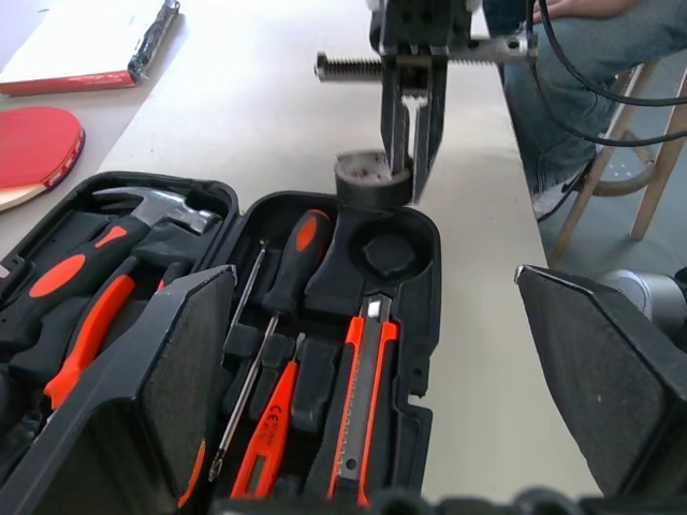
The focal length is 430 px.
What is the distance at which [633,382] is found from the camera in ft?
0.209

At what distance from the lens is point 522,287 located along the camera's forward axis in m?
0.102

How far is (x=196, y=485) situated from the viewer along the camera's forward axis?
19.7cm

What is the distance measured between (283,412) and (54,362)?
0.131m

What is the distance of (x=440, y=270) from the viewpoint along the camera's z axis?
0.261 meters

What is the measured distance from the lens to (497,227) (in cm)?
30.0

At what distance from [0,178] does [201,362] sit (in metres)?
0.408

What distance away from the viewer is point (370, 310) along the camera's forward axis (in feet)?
0.825

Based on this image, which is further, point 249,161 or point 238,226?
point 249,161

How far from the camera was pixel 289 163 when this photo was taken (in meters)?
0.364

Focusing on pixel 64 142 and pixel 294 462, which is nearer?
pixel 294 462

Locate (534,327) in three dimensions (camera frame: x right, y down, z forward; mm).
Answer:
(43, 16, 96)

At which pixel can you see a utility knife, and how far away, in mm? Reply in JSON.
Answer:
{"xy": [361, 399], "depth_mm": 220}

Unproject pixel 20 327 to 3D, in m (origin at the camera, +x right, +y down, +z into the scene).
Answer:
(-0.188, 0.040, 0.243)

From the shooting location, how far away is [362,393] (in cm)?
22.2

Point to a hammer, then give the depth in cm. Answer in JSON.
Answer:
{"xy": [150, 209], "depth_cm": 30.8}

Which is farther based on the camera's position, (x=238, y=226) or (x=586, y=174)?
(x=586, y=174)

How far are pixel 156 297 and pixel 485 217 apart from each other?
0.887 feet

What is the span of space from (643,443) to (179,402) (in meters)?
0.071
